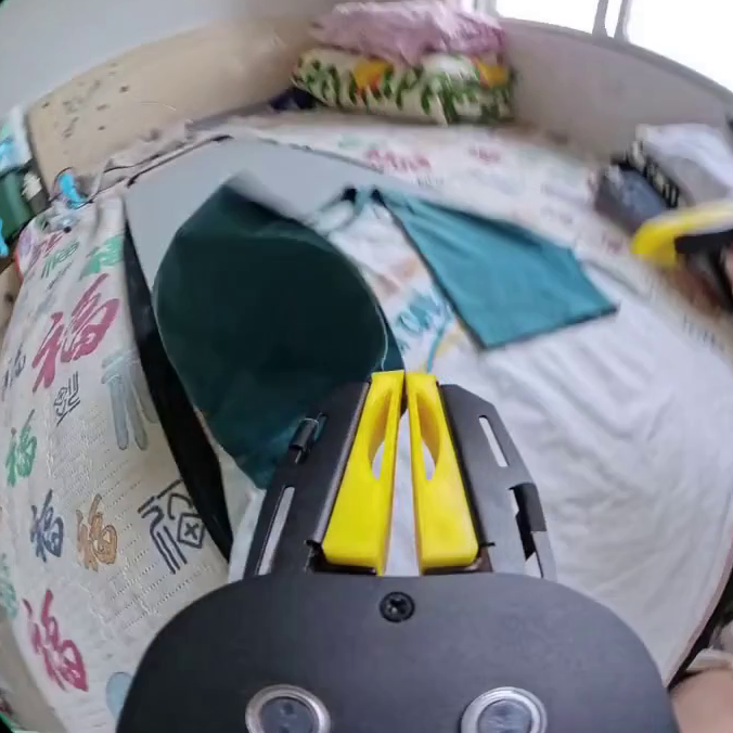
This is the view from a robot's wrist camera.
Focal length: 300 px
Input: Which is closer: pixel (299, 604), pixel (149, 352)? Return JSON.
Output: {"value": "pixel (299, 604)"}
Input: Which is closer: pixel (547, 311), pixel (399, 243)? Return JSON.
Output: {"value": "pixel (547, 311)"}
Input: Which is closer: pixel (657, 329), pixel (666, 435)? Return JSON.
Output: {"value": "pixel (666, 435)"}
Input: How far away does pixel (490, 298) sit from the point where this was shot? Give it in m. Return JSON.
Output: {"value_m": 0.362}
